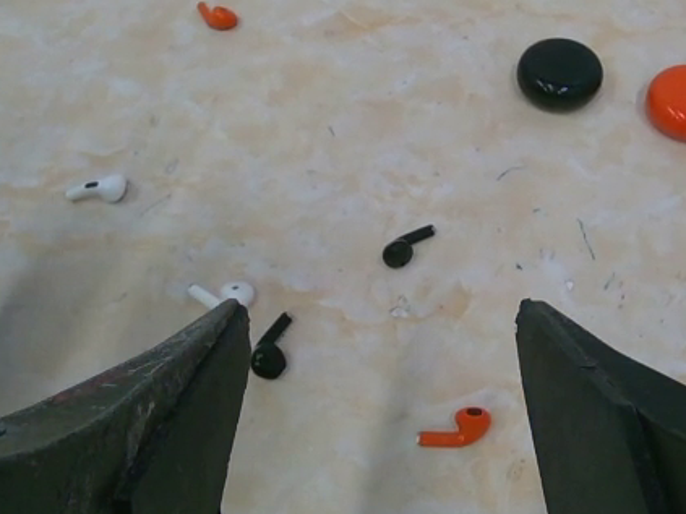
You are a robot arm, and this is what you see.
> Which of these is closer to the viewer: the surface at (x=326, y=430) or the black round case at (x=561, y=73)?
surface at (x=326, y=430)
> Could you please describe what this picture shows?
Several white, black and orange earbuds and two rounded, glossy objects are scattered on a pale, marbled surface, with dark gripper fingers at the lower edges.
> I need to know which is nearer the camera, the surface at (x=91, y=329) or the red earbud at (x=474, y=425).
red earbud at (x=474, y=425)
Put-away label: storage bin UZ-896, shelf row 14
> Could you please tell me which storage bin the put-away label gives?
The label gives storage bin UZ-896.
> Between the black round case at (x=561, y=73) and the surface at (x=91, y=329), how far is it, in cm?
28.1
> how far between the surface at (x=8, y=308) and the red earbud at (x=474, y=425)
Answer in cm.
23.1
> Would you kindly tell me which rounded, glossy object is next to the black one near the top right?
A rounded, glossy orange object is next to it, partly cut off by the photo's right edge.
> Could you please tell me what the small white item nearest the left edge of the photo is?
It is a white wireless earbud.
